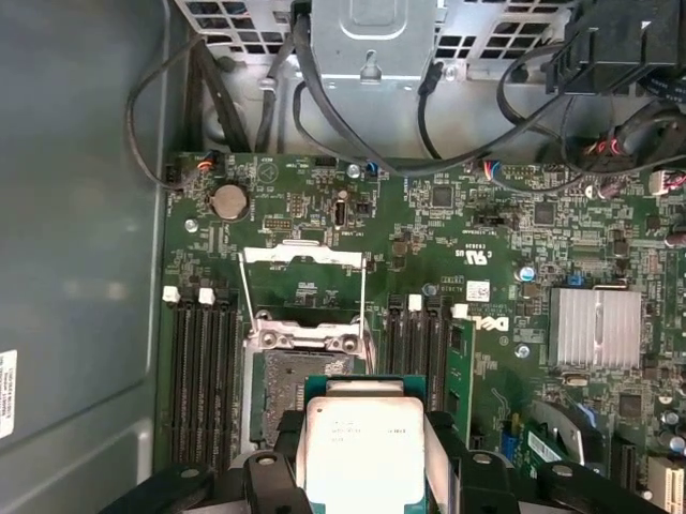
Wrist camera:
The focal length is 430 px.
Query: Estimate depth: the board located at (482, 214).
A: 0.115 m B: 0.236 m
Result: B
Query: From the camera, how far is the spot at pixel (480, 214)?
A: 0.236 m B: 2.157 m C: 1.032 m D: 0.494 m
Result: A
Query: 0.2 m — is the cover located at (280, 254) closer than that to the camera?
A: Yes B: No
Result: B
Query: Give me the direct distance from the board located at (482, 214) to the cover located at (280, 254).
A: 0.116 m B: 0.060 m
Result: A
Query: which of the spot at pixel (211, 359) and the spot at pixel (468, 464) does the camera see from farther away
A: the spot at pixel (211, 359) B: the spot at pixel (468, 464)
Result: A
Query: distance from camera to the spot at pixel (552, 155)?
A: 0.253 m B: 0.139 m C: 0.457 m D: 0.077 m
Result: A
